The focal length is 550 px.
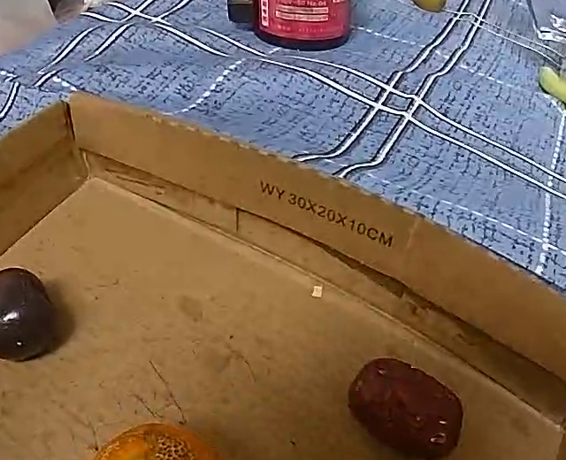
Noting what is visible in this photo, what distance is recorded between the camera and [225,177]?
0.166 meters

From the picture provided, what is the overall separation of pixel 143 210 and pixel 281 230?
0.179ft

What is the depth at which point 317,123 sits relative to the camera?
9.43 inches

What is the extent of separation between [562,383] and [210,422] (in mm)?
100

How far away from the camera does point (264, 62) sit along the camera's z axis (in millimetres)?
268

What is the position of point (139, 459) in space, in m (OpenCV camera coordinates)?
(-0.029, 0.047, 0.101)

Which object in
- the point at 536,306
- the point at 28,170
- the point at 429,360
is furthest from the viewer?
the point at 28,170

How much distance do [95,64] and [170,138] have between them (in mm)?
120

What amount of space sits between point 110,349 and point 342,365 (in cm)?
6.8

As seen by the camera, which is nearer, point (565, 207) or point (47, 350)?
point (47, 350)

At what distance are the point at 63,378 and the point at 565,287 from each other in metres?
0.159

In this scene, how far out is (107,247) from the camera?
178mm

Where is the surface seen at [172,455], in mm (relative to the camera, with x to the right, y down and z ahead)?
(-22, 46, 103)

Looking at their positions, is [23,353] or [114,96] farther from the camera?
[114,96]

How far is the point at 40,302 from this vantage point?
0.140 metres

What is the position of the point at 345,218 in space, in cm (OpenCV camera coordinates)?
(1.7, -0.3, 15.1)

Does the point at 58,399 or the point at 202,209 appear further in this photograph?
the point at 202,209

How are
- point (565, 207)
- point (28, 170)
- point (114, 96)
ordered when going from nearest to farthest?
point (28, 170)
point (565, 207)
point (114, 96)

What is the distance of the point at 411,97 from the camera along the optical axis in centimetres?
26.2

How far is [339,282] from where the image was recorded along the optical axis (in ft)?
0.540

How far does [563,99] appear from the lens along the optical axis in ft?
0.928

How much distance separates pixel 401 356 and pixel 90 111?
12.9 cm

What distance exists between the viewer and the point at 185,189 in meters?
0.179
